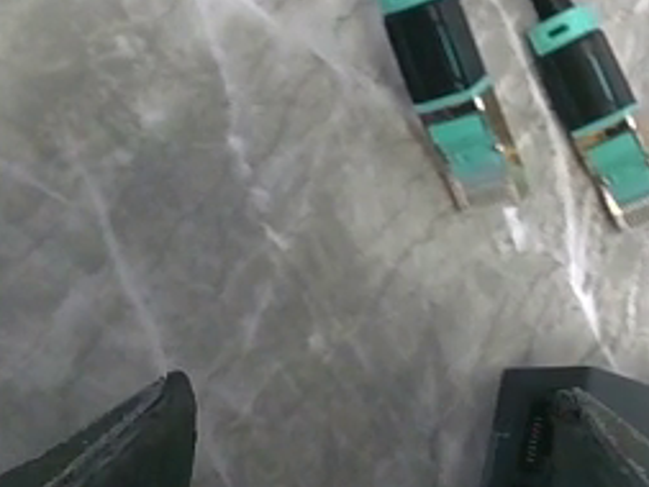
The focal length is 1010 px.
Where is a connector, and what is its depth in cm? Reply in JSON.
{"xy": [432, 42], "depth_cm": 16.1}
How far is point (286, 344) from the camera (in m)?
0.16
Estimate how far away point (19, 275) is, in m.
0.14
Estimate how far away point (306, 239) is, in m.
0.17
